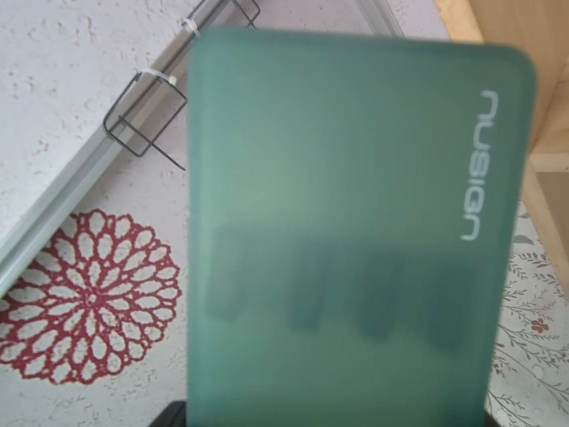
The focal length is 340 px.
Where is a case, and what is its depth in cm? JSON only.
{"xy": [339, 197], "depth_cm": 7.0}
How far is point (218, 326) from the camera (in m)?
0.074
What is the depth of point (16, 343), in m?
0.383
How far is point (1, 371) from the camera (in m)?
0.379
